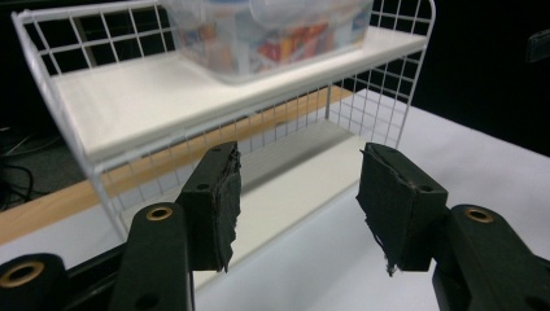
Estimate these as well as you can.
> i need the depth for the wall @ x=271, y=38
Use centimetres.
22.9 cm, roughly.
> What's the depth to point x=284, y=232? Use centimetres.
35.1 cm or so.
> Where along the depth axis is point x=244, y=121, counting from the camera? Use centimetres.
Its depth is about 58.4 cm.
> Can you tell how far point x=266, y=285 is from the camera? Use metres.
Point x=266, y=285 sits about 0.303 m away.
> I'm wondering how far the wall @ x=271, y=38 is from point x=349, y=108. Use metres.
Looks like 0.431 m.
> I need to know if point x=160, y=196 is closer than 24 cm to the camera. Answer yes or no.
No.
